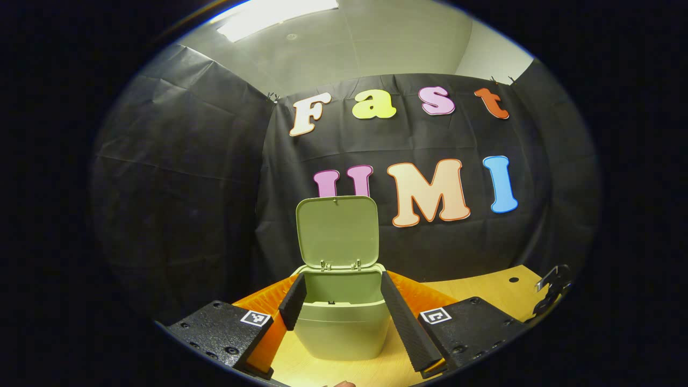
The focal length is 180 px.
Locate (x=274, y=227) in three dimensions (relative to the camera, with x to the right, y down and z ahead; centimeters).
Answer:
(-38.4, 20.0, 89.5)

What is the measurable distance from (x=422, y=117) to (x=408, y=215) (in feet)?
1.711

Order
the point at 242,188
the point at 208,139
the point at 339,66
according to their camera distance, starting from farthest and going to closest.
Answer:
the point at 339,66, the point at 242,188, the point at 208,139

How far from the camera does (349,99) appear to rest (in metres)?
0.794

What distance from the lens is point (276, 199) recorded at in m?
0.894

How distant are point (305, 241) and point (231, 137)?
26.31 inches

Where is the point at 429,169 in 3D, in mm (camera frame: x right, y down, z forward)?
(360, -129, 651)

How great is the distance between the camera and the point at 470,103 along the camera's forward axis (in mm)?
577

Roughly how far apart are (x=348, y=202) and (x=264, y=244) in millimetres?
787

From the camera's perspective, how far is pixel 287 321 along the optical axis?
0.078 metres

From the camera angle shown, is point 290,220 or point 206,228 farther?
point 290,220

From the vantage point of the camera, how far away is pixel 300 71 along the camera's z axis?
1361 mm

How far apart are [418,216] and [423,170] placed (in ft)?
0.720

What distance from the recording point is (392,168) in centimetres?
69.8

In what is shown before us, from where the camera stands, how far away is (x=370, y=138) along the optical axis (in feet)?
2.439

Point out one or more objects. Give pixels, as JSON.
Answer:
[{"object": "garbage bin", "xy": [341, 317]}, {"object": "desktop", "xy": [484, 293]}]

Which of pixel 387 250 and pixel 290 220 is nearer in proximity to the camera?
pixel 387 250

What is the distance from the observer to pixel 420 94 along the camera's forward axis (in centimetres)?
67.1
